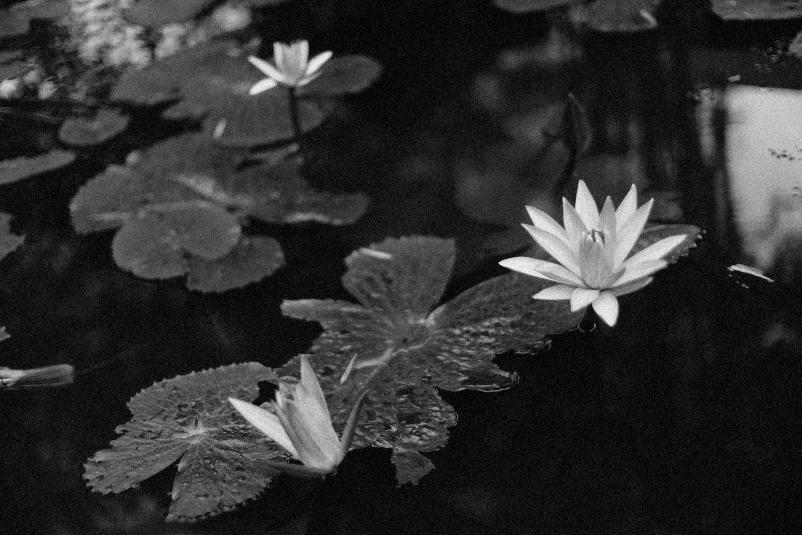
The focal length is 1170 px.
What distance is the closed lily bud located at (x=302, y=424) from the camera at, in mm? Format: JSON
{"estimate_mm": 669}
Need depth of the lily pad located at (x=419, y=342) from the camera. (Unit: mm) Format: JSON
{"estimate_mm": 790}
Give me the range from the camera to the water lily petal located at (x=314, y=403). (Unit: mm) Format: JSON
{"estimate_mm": 682}
